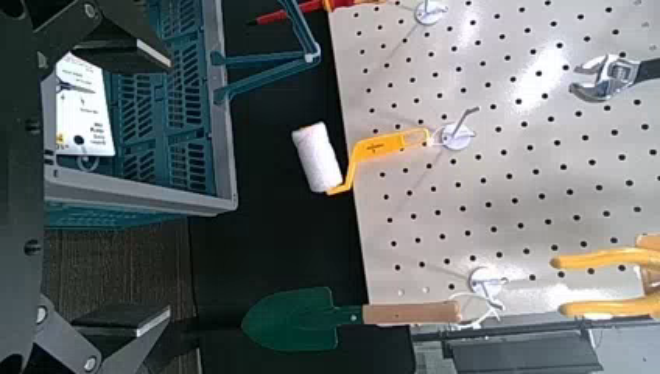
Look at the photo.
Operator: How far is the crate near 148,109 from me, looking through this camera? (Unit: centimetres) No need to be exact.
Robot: 39 cm
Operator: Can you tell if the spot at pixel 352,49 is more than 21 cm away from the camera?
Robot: yes
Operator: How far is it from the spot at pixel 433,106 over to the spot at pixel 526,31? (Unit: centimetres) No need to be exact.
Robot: 15 cm
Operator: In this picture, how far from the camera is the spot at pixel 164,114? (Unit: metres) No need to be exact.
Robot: 0.38 m
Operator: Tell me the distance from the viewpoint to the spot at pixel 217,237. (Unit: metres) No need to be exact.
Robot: 0.48 m
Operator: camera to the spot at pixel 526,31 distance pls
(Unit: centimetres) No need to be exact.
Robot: 41 cm
